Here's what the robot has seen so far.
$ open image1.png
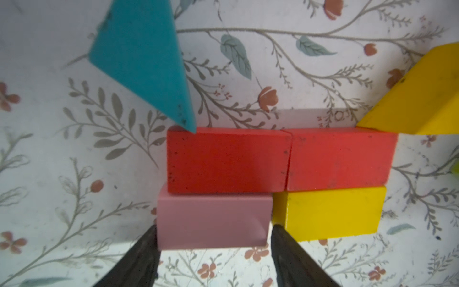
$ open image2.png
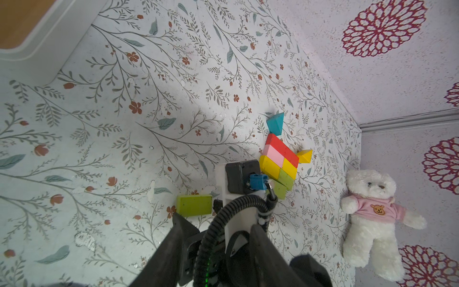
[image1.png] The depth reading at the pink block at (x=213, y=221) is 3.2 in.
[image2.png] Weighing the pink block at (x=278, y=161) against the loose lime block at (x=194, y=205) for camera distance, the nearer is the loose lime block.
